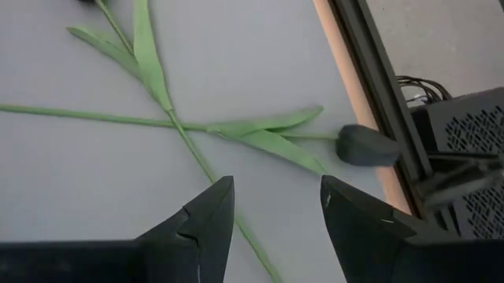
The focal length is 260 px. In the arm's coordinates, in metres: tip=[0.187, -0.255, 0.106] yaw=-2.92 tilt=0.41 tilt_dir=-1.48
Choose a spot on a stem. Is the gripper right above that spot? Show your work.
Stem: at (113, 23)
Spot straight below the gripper: (259, 170)
Error right in the image ≈ -0.126 m
Error up in the image ≈ 0.125 m
Image right, in the arm's axes = (cos(yaw), sin(yaw)) = (cos(-2.92), sin(-2.92)) = (-0.976, -0.220)
Image up, in the arm's axes = (-sin(yaw), cos(yaw)) = (0.220, -0.976)
Move = error right * image right + error up * image up = -0.126 * (-0.976, -0.220) + 0.125 * (0.220, -0.976) = (0.150, -0.094) m
Goal = tip + move = (0.187, -0.255) + (0.150, -0.094) = (0.337, -0.349) m
Length of the move = sqrt(0.150^2 + (-0.094)^2) = 0.177 m
Lined up (within 0.02 m)? 0.177 >= 0.02, so no
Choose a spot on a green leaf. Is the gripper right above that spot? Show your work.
Green leaf: at (98, 40)
Spot straight below the gripper: (259, 170)
Error right in the image ≈ -0.137 m
Error up in the image ≈ 0.111 m
Image right, in the arm's axes = (cos(yaw), sin(yaw)) = (cos(-2.92), sin(-2.92)) = (-0.976, -0.220)
Image up, in the arm's axes = (-sin(yaw), cos(yaw)) = (0.220, -0.976)
Move = error right * image right + error up * image up = -0.137 * (-0.976, -0.220) + 0.111 * (0.220, -0.976) = (0.158, -0.078) m
Goal = tip + move = (0.187, -0.255) + (0.158, -0.078) = (0.345, -0.333) m
Length of the move = sqrt(0.158^2 + (-0.078)^2) = 0.176 m
Lined up (within 0.02 m)? 0.176 >= 0.02, so no
